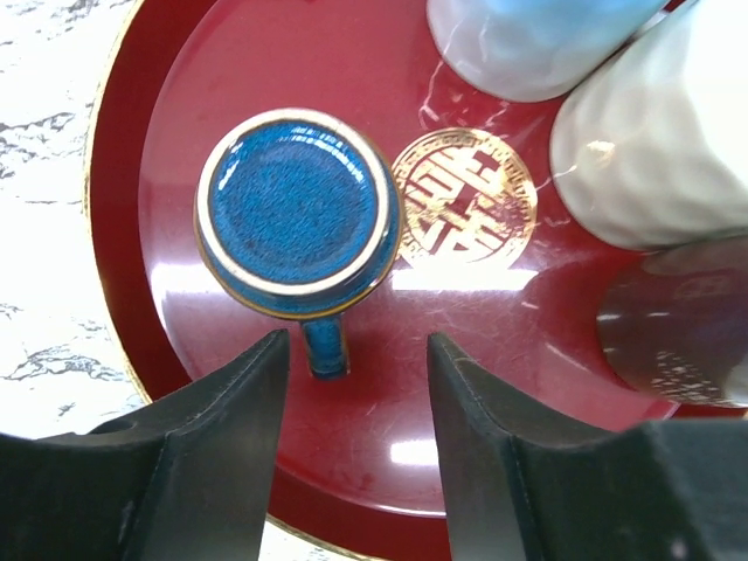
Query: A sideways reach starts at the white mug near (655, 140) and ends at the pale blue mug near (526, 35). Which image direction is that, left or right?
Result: left
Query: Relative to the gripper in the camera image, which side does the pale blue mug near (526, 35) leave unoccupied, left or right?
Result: left
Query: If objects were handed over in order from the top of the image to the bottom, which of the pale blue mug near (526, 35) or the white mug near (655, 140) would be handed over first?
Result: the pale blue mug
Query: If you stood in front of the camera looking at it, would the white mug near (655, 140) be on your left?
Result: yes
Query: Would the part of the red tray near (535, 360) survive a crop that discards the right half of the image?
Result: no
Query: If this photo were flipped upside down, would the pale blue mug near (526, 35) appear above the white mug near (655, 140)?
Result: no
